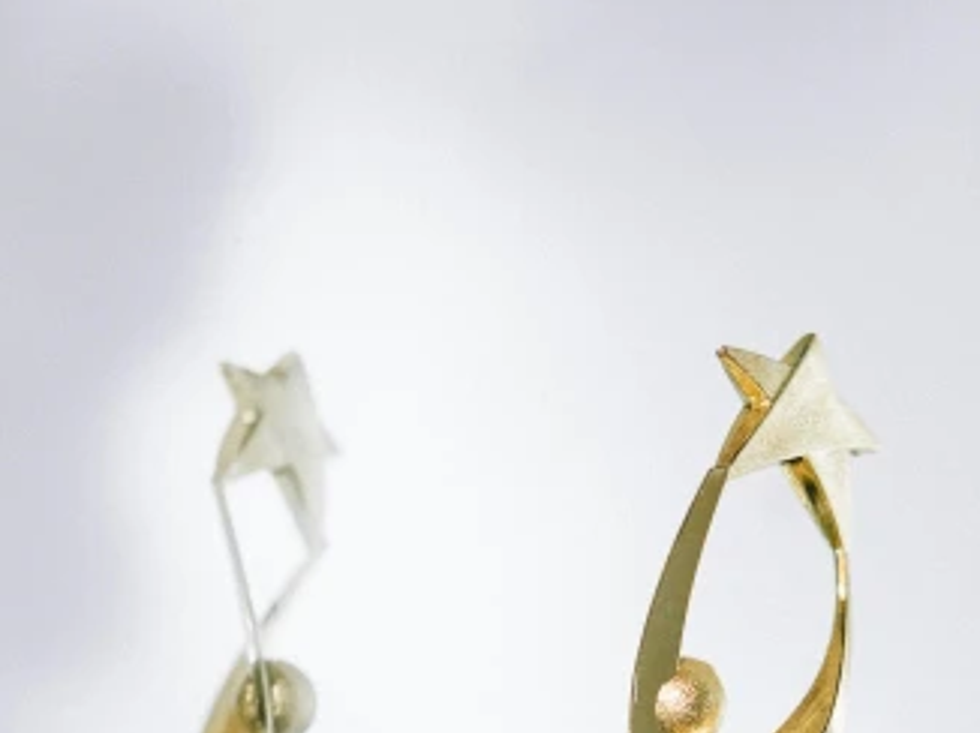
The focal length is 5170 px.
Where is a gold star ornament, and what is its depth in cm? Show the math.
Position in the image: (795, 422)
Edges: (744, 349), (849, 530)
Size in pixels = sqrt((849 - 744)**2 + (530 - 349)**2) = 209 px
True size ~ 3.2 cm
Depth = focal length * true size / size in pixels = 5170 * 3.2 / 209 = 79.2 cm
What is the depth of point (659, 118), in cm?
100.3
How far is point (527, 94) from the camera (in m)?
1.006
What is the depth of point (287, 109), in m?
1.009
